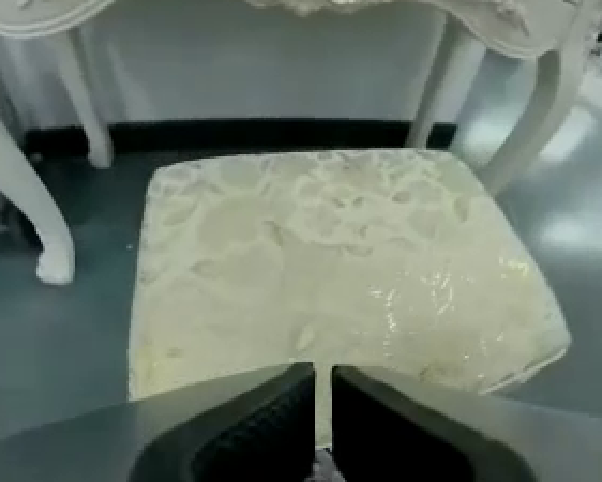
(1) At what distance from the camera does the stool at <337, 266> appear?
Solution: About 238 millimeters
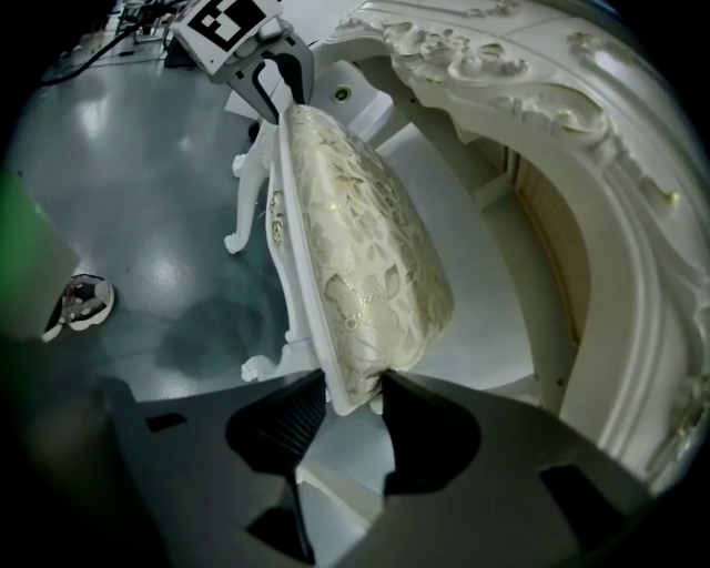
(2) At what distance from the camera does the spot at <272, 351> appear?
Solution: About 413 millimeters
